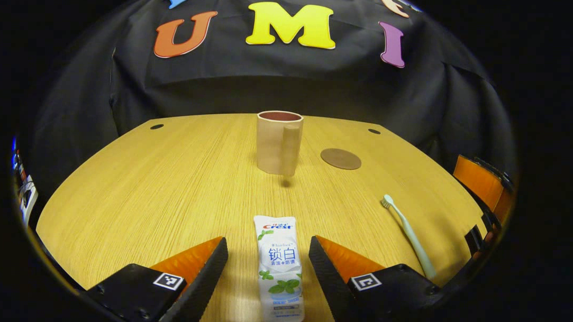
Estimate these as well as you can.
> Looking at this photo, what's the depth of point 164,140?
0.364 metres
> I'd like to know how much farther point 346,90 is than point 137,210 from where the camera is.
0.453 metres
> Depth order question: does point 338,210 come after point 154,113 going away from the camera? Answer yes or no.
no
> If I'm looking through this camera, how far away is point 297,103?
0.624 metres
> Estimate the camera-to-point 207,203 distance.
0.198 metres
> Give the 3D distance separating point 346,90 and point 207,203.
0.672 metres
